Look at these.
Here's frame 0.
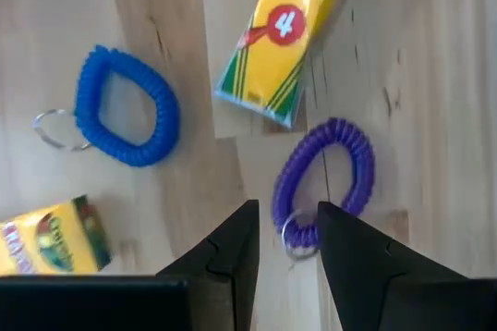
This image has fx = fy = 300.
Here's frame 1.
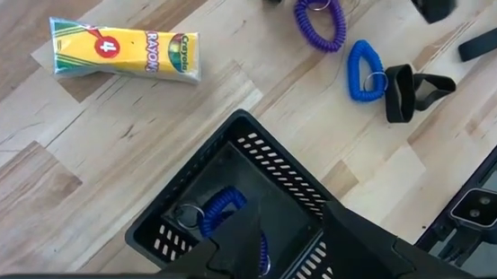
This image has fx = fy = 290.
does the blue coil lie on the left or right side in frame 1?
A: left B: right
B
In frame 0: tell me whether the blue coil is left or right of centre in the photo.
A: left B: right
A
